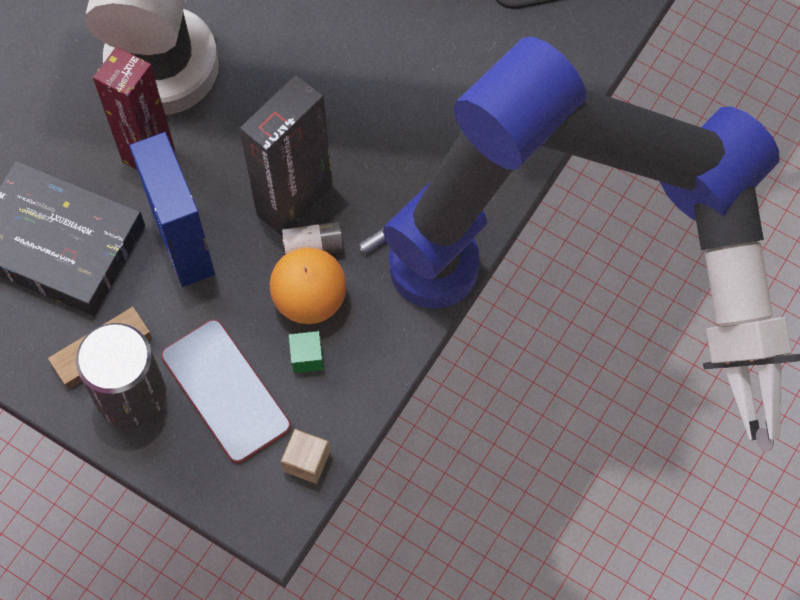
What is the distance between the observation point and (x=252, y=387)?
168.8 centimetres

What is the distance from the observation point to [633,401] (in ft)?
8.215

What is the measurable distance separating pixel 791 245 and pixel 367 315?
3.613 ft

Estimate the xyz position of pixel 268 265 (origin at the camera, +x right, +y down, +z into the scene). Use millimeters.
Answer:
(-141, -37, 1751)

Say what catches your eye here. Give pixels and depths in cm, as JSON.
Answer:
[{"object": "battery", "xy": [314, 238], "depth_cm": 172.7}]

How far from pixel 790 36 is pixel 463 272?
50.10 inches

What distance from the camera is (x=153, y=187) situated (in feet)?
5.295

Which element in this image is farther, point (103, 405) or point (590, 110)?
point (103, 405)

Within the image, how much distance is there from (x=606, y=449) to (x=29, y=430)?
87.9 centimetres

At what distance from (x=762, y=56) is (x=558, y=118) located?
155.3 cm

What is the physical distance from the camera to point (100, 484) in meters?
2.459

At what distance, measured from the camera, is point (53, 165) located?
1800mm

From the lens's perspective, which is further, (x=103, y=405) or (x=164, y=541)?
(x=164, y=541)

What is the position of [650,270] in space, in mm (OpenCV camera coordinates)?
(397, -47, 2589)

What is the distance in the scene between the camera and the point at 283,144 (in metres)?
1.606

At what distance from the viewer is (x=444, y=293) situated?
66.92 inches

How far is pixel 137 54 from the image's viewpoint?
175.6 cm

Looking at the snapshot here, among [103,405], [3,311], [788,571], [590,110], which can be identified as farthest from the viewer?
[788,571]
